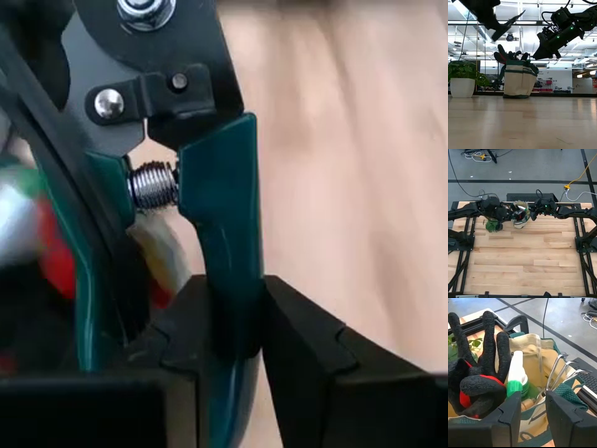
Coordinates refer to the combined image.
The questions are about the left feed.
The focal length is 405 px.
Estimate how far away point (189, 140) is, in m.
0.09
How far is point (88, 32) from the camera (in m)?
0.08
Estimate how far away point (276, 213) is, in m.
0.40
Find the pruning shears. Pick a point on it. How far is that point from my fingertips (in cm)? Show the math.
Where the fingertips would meet: at (237, 298), depth ≈ 11.0 cm
Pruning shears: at (171, 187), depth ≈ 8.8 cm
Ahead = object depth − fingertip depth = 8.8 − 11.0 = -2.2 cm
Right of the fingertips ≈ -1.6 cm
Down from the fingertips ≈ -2.8 cm
Distance = √(ahead² + right² + down²) = √((-2.2)² + (-1.6)² + (-2.8)²) = 3.9 cm
